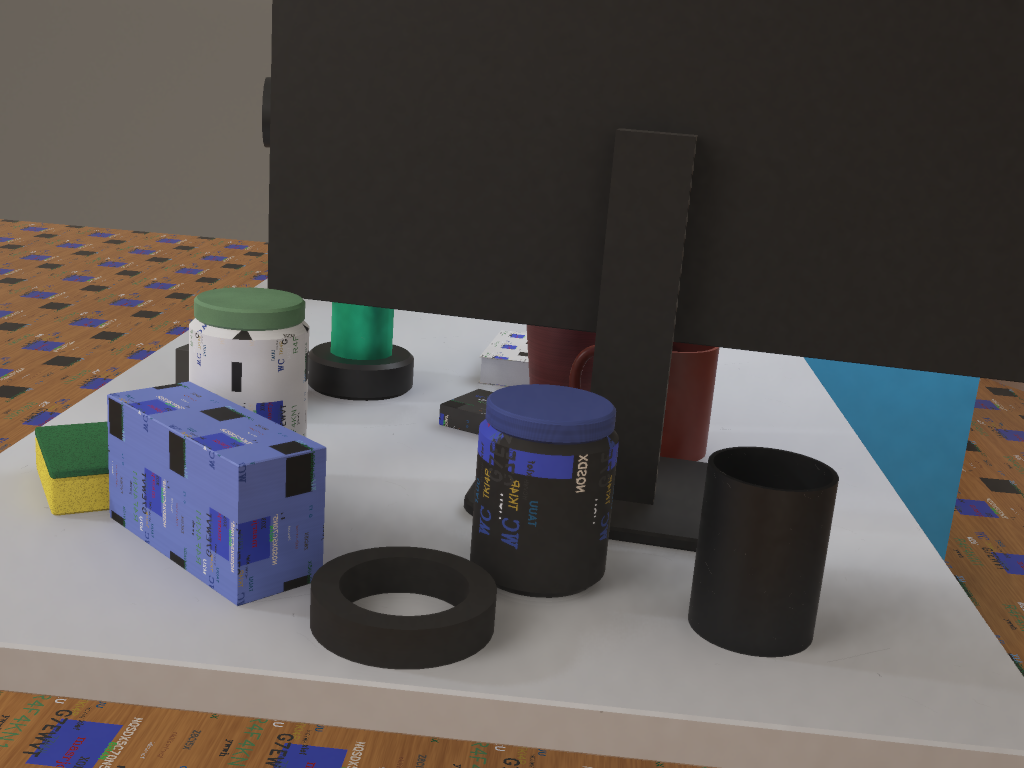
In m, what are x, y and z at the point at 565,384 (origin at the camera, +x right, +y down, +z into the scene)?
(0.049, 0.000, 1.060)

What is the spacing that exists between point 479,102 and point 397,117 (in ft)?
0.21

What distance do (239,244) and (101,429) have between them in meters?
4.65

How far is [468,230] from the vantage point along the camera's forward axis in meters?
0.86

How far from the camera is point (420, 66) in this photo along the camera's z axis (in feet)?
2.73

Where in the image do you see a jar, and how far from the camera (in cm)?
(544, 489), 69.3 cm

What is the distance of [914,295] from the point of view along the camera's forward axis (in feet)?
2.65

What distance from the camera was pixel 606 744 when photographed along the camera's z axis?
60.8 cm

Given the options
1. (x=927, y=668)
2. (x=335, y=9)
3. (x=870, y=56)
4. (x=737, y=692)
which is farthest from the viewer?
(x=335, y=9)

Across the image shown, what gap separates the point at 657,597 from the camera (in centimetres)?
73.2

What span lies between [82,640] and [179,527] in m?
0.10

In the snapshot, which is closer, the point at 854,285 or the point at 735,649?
the point at 735,649

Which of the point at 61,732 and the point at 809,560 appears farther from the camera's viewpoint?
the point at 61,732

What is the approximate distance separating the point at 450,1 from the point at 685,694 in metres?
0.50

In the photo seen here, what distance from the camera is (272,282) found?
89.9cm

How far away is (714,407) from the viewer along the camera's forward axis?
115.4cm

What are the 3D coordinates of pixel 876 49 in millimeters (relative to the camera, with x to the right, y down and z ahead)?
(245, -225, 773)

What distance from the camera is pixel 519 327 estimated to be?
1.43 meters
